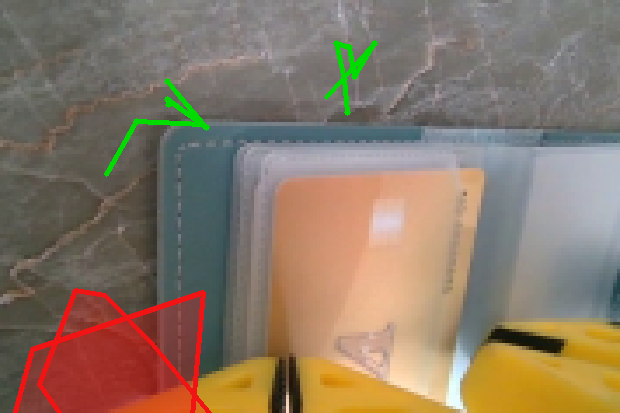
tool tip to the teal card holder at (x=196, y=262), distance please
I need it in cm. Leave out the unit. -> 2.9
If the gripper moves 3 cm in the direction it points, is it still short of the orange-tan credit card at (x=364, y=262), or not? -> no
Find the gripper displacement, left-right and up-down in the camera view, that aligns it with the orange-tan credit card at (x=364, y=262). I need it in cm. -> 1.6 to the right and 1.9 up
